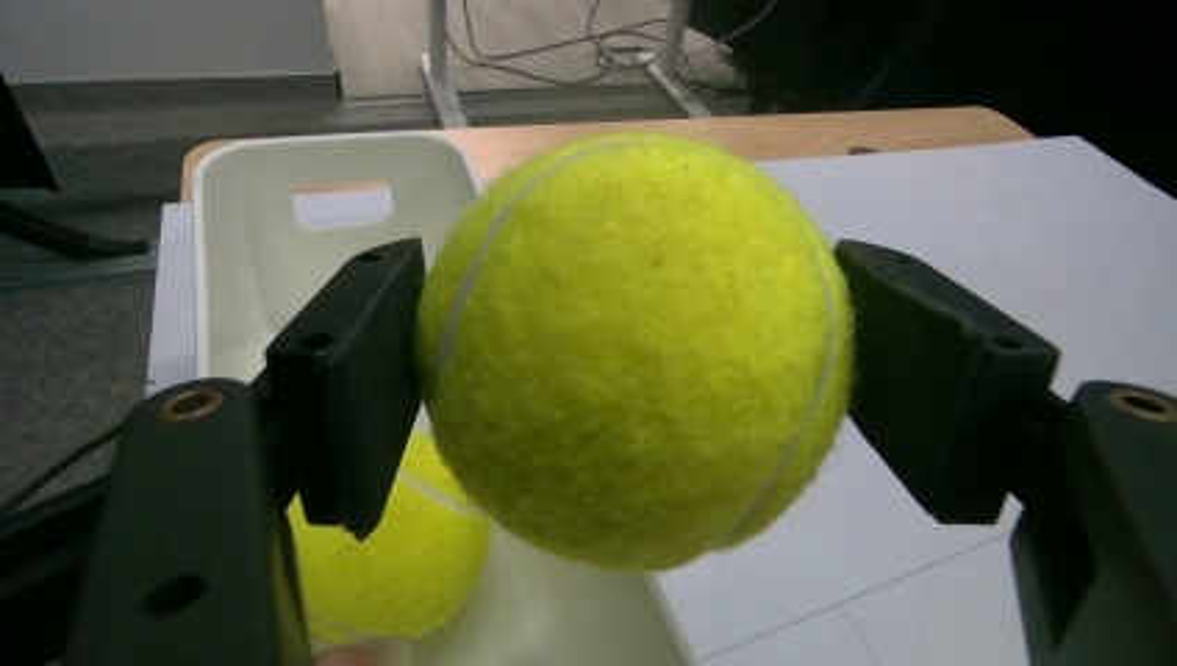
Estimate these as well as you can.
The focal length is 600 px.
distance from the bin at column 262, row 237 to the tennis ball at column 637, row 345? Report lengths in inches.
Estimated: 9.4 inches.
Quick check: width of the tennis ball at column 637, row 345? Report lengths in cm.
My estimate is 6.2 centimeters.
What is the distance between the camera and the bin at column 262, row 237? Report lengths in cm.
About 25.6 centimeters from the camera.
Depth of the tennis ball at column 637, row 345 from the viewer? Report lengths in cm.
Estimated at 7.1 centimeters.
